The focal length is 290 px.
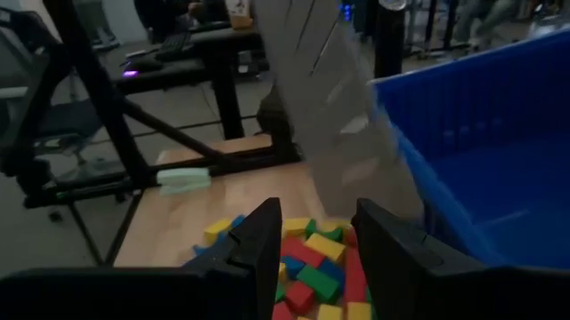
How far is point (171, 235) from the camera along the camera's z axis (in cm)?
56.6

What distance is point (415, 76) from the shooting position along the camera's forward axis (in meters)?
0.514

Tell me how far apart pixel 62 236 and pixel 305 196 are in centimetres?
169.9

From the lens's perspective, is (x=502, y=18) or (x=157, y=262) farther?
(x=502, y=18)

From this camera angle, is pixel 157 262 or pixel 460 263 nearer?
pixel 460 263

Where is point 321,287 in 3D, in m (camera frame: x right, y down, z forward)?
(0.049, 0.181, 0.411)

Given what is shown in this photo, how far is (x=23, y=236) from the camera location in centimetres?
165.8

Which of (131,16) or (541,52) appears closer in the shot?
(541,52)

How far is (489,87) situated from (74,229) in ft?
6.716

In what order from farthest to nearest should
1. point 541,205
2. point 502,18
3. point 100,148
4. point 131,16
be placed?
point 131,16 → point 502,18 → point 100,148 → point 541,205

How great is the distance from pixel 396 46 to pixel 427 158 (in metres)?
0.966

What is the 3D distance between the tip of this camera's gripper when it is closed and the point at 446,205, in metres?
0.199

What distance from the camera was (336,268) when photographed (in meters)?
0.442

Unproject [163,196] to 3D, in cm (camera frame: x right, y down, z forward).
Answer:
(-29.3, 8.1, 67.8)

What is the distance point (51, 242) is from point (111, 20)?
3904 mm

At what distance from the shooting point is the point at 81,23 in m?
0.519

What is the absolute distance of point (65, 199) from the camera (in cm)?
70.4

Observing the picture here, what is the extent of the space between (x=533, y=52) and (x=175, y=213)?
0.740 metres

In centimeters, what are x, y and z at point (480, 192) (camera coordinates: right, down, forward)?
(33.9, 5.4, 50.2)

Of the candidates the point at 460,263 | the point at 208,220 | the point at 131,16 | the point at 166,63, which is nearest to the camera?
the point at 460,263

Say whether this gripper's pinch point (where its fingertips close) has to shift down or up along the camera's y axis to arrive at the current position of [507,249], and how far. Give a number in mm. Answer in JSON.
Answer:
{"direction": "down", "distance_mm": 108}

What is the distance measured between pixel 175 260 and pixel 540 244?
572mm

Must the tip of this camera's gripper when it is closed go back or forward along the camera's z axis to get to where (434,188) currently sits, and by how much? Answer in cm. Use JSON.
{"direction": "forward", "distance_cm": 17.0}

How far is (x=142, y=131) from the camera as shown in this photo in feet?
8.849

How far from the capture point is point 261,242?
2.76 inches

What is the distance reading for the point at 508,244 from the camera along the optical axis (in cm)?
41.5

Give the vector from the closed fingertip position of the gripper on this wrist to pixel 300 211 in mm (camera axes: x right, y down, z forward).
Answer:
(16, 82, 478)
